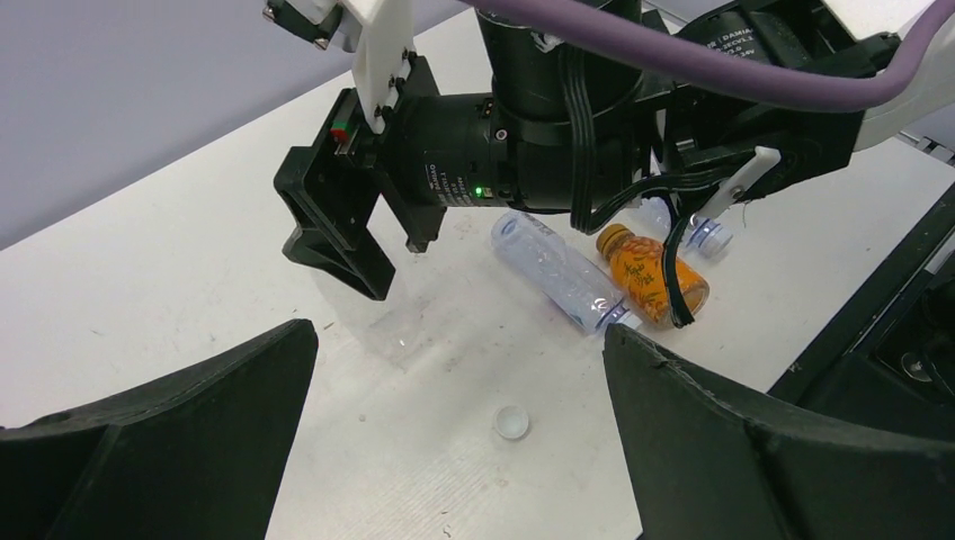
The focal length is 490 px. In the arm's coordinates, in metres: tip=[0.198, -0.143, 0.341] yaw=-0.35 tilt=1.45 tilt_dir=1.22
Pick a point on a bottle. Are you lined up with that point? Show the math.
Bottle: pixel (532, 248)
Spot straight below the gripper: (476, 494)
Gap right in the image ≈ 0.059 m
Gap up in the image ≈ 0.244 m
Image right, in the arm's axes = (cos(yaw), sin(yaw)) = (cos(-0.35), sin(-0.35)) = (0.939, -0.343)
Image up, in the arm's axes = (-sin(yaw), cos(yaw)) = (0.343, 0.939)
Move = gap right × image right + gap up × image up = 0.059 × (0.939, -0.343) + 0.244 × (0.343, 0.939) = (0.139, 0.209) m
Target = tip + move = (0.198, -0.143) + (0.139, 0.209) = (0.337, 0.066) m
Length of the move = √(0.139² + 0.209²) = 0.251 m
Lined up (within 0.02 m)? 0.251 ≥ 0.02, so no
